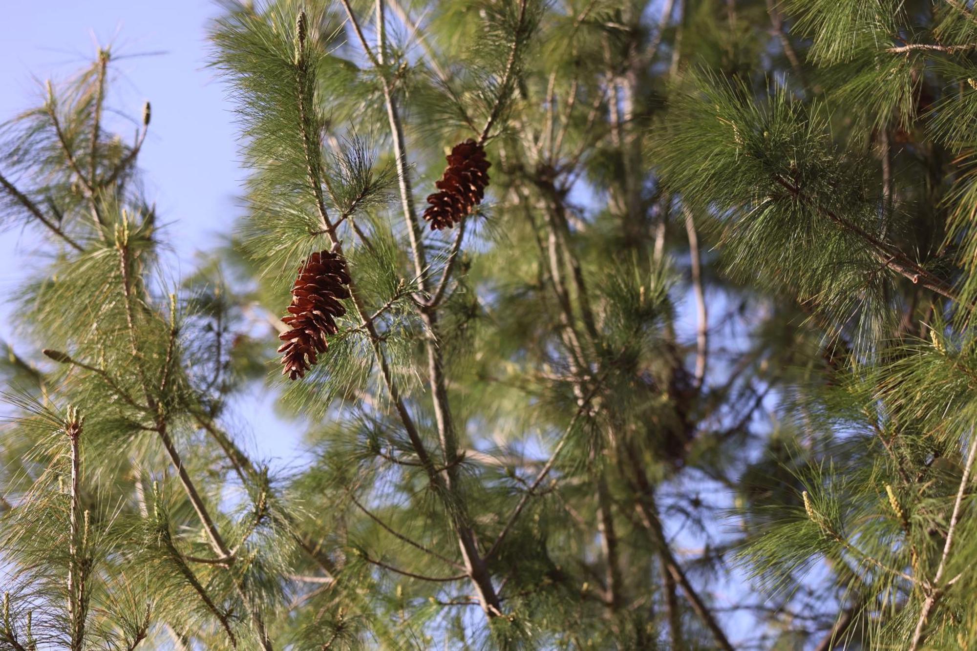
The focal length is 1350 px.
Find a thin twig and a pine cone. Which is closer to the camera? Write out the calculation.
Thin twig: pixel (699, 301), depth ≈ 247.3 cm
Pine cone: pixel (312, 311), depth ≈ 137.3 cm
Depths: 137.3 < 247.3
Closer: pine cone
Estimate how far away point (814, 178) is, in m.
1.395
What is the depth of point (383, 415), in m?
1.692
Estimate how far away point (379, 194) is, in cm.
144.6
